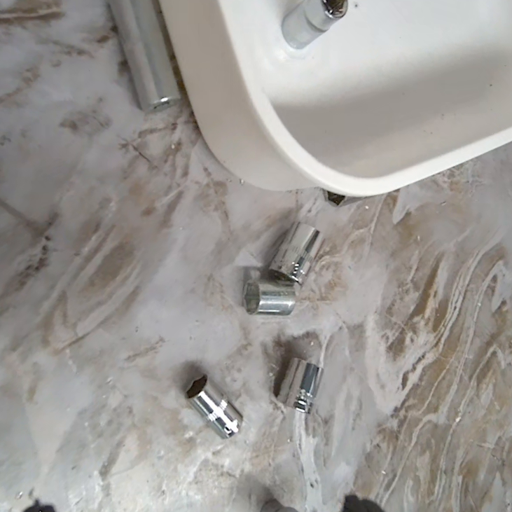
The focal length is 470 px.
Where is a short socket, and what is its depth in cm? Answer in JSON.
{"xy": [207, 398], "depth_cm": 19.6}
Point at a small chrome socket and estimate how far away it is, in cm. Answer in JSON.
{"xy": [310, 19], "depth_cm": 21.1}
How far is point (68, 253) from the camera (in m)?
0.186
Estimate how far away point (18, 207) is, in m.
0.179
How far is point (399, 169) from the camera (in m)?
0.171
